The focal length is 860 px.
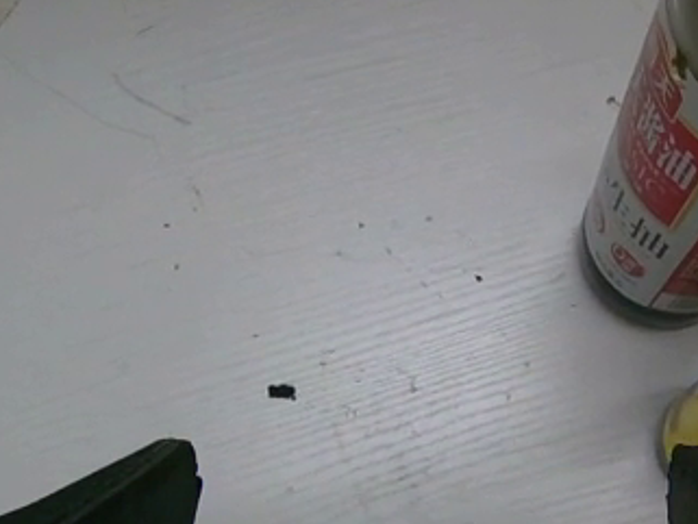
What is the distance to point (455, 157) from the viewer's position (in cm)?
34.5

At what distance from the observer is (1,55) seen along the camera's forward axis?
1.270 ft

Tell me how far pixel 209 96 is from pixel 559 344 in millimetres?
174

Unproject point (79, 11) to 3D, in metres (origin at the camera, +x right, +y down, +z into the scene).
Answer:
(-0.111, -0.103, 0.389)

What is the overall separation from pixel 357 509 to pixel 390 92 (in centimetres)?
16.7

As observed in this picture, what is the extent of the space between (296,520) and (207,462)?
4.0cm

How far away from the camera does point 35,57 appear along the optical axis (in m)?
0.39

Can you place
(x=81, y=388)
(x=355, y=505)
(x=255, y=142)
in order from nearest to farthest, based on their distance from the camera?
(x=355, y=505), (x=81, y=388), (x=255, y=142)

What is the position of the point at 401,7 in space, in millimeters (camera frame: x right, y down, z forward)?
(23, -105, 370)

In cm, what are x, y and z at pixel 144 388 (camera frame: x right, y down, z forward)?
(-7.6, 4.8, 33.0)

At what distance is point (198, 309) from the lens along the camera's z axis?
1.108 ft

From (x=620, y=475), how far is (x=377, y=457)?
8.9 cm

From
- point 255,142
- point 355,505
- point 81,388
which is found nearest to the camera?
point 355,505

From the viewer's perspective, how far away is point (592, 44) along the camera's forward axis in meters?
0.35

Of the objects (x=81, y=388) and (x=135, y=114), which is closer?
(x=81, y=388)

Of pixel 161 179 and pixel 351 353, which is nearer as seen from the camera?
pixel 351 353

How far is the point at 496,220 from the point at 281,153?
9.1 centimetres

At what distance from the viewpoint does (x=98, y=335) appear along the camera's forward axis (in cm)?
34.0

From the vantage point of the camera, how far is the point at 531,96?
1.145 ft

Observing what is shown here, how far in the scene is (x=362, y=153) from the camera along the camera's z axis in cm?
35.1

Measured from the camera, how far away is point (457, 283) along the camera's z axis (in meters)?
0.33

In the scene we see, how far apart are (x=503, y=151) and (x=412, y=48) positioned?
0.06 m

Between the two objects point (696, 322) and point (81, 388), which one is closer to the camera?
point (696, 322)
